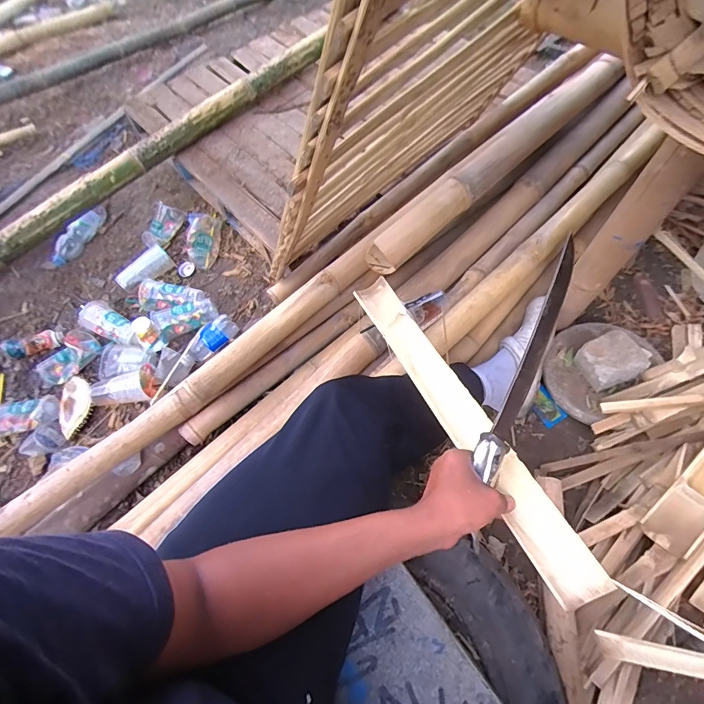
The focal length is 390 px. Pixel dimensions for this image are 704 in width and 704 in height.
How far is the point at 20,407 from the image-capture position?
88.4cm

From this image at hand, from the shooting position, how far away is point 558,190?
0.982m

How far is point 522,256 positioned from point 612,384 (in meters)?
0.334

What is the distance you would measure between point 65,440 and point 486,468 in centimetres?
90.5

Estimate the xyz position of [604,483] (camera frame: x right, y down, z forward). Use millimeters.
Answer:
(513, 268, 795)

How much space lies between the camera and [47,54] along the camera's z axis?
62.29 inches

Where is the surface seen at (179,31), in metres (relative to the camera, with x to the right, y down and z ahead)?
(-0.774, -1.432, 1.749)

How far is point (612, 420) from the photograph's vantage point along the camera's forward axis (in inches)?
31.24

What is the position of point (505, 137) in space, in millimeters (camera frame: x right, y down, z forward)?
(358, -501, 913)

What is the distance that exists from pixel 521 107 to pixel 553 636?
122.6 cm

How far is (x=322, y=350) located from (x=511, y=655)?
0.631 m

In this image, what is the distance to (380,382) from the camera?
0.665 m

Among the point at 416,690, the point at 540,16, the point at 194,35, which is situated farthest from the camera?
the point at 194,35

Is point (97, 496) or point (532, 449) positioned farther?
point (532, 449)

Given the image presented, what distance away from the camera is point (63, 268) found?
112.2 centimetres

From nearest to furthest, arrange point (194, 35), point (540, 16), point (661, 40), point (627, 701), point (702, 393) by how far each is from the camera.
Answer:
point (661, 40) → point (540, 16) → point (627, 701) → point (702, 393) → point (194, 35)

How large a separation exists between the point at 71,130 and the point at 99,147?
7.12 inches

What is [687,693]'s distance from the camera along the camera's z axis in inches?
25.68

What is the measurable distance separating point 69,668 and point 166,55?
2185 millimetres

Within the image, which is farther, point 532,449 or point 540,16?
point 532,449

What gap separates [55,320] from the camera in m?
1.094

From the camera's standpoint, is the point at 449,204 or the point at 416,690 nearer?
the point at 416,690

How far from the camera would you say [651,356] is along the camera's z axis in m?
0.844
